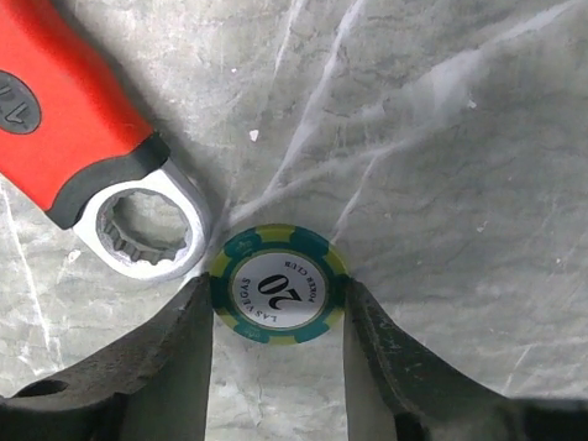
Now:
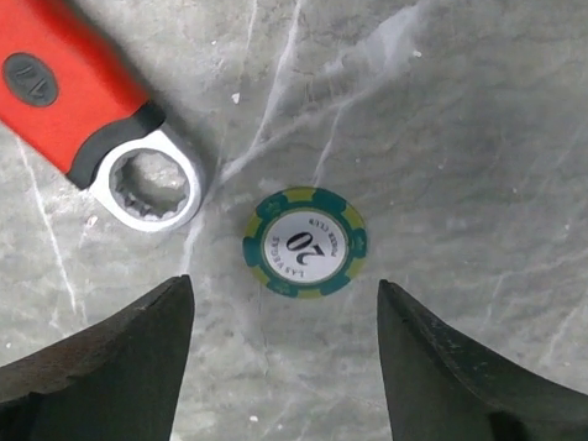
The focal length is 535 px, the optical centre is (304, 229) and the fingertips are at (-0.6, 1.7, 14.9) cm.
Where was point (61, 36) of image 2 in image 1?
[49, 55]
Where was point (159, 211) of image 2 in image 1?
[154, 256]
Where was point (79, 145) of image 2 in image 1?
[64, 181]
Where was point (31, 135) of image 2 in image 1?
[5, 164]
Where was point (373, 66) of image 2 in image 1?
[419, 113]
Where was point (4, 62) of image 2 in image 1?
out of view
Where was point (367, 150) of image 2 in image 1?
[399, 205]
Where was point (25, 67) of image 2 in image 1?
[2, 87]
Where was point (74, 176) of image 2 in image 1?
[56, 214]
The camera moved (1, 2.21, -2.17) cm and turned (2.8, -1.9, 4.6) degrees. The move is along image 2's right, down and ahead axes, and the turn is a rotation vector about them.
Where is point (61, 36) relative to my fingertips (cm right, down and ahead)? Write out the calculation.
Match in image 1: (49, 55)
Lens distortion: small
Without the rotation = (49, 55) rotated by (-2.8, 1.9, -4.6) degrees = (62, 105)
Parallax in y = 105 - 36 = 69 px
Pixels from centre = 105 - 229 = -124 px
Depth = (focal length * move down - pixels from centre * move ahead) / parallax = (535 * 2.21 - (-124) * (-2.17)) / 69 = (1182.35 - 269.08) / 69 = 913.27 / 69 = 13.2 cm
Right of the camera = (x - centre x) * depth / focal length = (61 - 304) * 13.2 / 535 = -6.0 cm
Down from the camera = (y - centre y) * depth / focal length = (36 - 229) * 13.2 / 535 = -4.8 cm
From the fingertips = (right, down, depth) - fingertips = (-6.0, -4.8, 13.2) - (-0.6, 1.7, 14.9) = (-5.4, -6.5, -1.7) cm
Between the fingers? no
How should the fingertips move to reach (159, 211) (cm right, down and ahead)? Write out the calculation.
Match in image 1: (154, 256)
Lens distortion: small
Without the rotation = (154, 256) rotated by (-2.8, 1.9, -4.6) degrees = (176, 293)
Parallax in y = 293 - 211 = 82 px
Pixels from centre = 293 - 229 = 64 px
Depth = (focal length * move down - pixels from centre * move ahead) / parallax = (535 * 2.21 - 64 * (-2.17)) / 82 = (1182.35 - (-138.88)) / 82 = 1321.23 / 82 = 16.1 cm
Right of the camera = (x - centre x) * depth / focal length = (159 - 304) * 16.1 / 535 = -4.4 cm
Down from the camera = (y - centre y) * depth / focal length = (211 - 229) * 16.1 / 535 = -0.5 cm
From the fingertips = (right, down, depth) - fingertips = (-4.4, -0.5, 16.1) - (-0.6, 1.7, 14.9) = (-3.8, -2.2, 1.2) cm
Between the fingers? no
